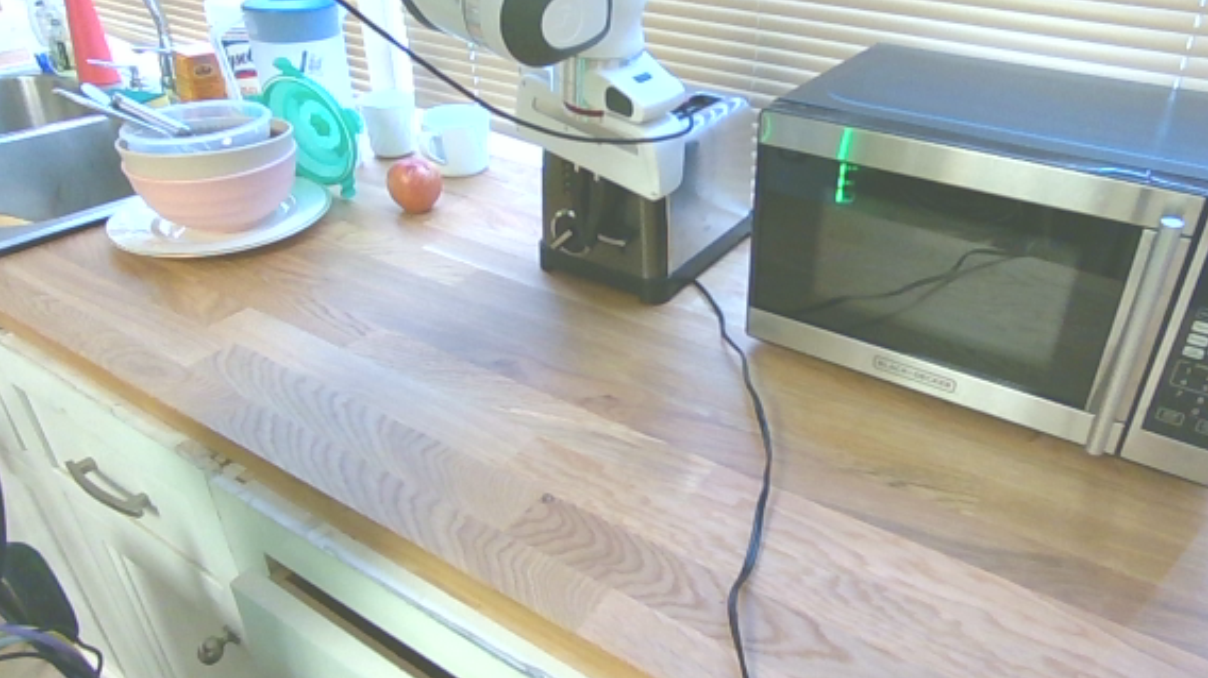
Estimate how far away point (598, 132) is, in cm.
80.6
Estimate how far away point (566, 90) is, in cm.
76.8
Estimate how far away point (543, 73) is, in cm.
83.0
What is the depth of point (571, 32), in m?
0.670
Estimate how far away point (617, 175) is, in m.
0.809
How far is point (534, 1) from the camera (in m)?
0.638
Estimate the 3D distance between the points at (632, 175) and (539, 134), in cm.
13.0
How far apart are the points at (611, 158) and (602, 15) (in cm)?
15.2
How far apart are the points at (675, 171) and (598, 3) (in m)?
0.168
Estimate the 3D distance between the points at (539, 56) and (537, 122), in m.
0.192
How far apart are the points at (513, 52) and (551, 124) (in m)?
0.182
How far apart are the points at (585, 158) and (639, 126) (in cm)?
9.7
